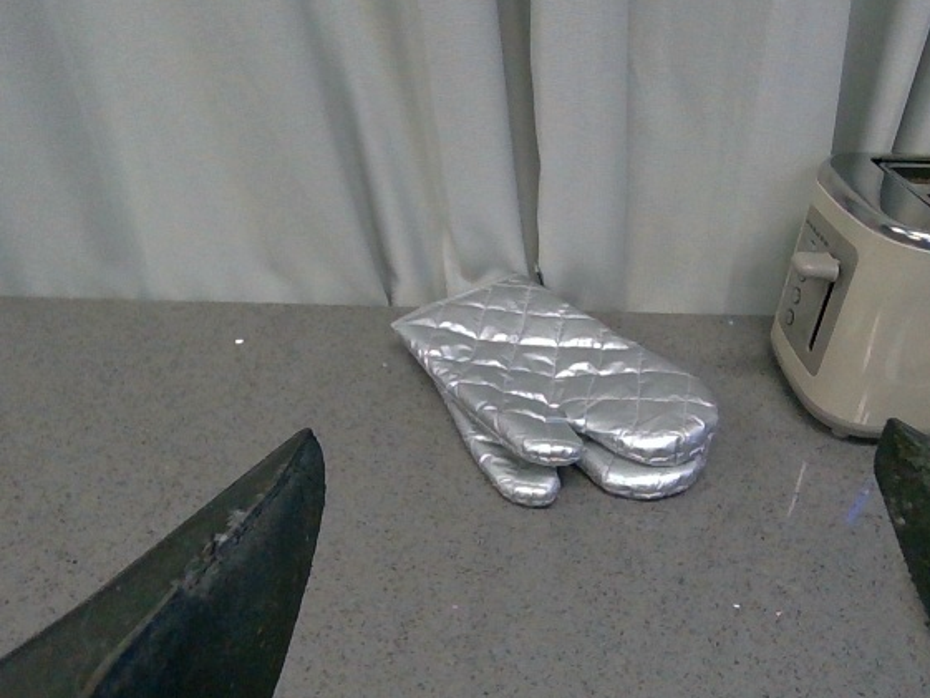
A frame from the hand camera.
<question>What's the approach distance from the fingertips to the toaster at 919,314 (m)?</question>
<answer>0.308 meters.</answer>
<question>left or right for the toaster at 919,314</question>
<answer>Right.</answer>
